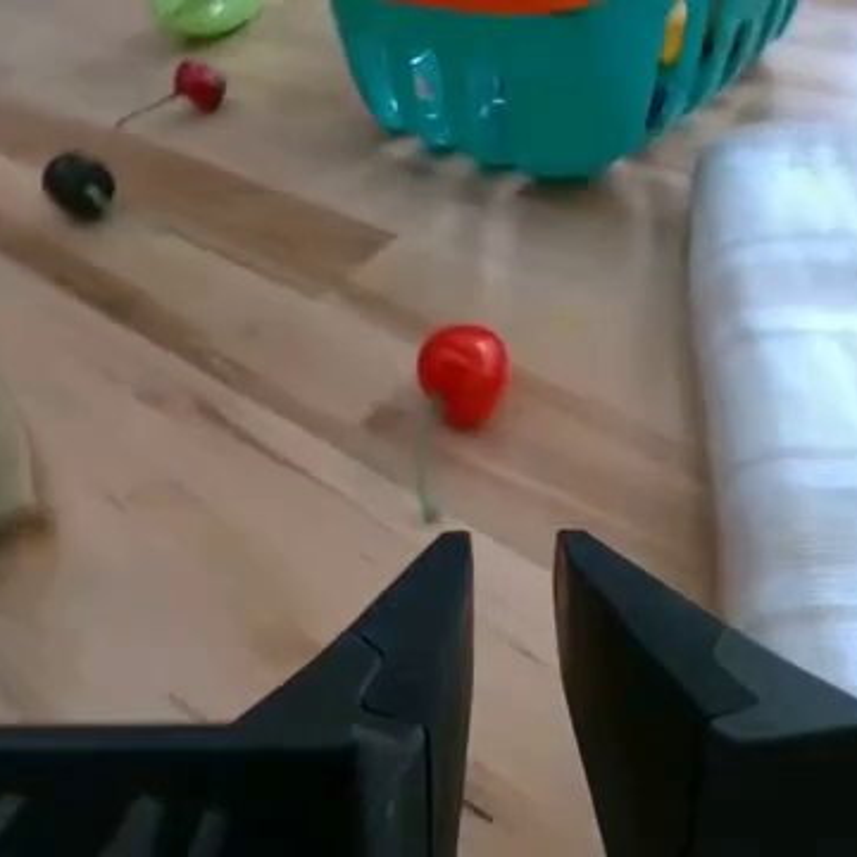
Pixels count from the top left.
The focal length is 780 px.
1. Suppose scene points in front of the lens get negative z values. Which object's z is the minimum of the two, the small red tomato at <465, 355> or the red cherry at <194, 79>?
The red cherry
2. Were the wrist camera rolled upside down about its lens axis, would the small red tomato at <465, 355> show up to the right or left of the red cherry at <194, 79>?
Left
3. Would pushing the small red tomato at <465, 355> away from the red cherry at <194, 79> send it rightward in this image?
Yes
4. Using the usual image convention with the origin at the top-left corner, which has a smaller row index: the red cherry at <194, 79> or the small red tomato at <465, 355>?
The red cherry
